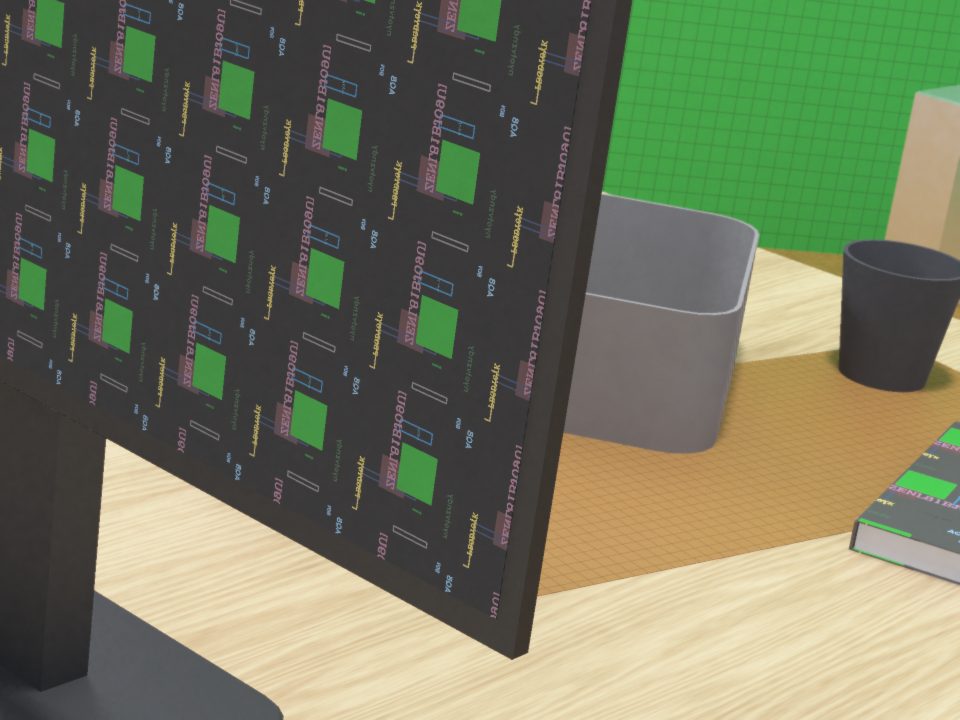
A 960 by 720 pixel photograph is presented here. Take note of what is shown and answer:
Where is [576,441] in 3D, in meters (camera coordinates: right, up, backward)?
(0.058, -0.049, -1.274)

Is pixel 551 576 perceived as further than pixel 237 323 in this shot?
Yes

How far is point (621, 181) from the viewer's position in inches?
151.08

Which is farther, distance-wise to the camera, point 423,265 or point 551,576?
point 551,576

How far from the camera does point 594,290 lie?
1.49 meters

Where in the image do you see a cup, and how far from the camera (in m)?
(894,312), 1.408 m

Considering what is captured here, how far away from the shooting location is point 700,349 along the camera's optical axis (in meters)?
1.25

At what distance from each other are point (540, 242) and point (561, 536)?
0.50 metres

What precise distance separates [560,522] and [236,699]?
29.2 centimetres

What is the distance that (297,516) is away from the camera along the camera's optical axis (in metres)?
0.76

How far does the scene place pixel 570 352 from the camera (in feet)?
2.18

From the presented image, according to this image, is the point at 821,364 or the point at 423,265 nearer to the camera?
the point at 423,265

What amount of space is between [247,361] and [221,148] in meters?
0.08

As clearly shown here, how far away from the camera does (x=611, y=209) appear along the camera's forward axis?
4.826 ft

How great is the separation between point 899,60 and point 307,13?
3258 millimetres

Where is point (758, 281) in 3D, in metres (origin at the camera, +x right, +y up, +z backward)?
(0.215, 0.061, -1.636)

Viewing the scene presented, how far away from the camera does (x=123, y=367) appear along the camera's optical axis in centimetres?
80.7

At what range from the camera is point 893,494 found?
1214 millimetres
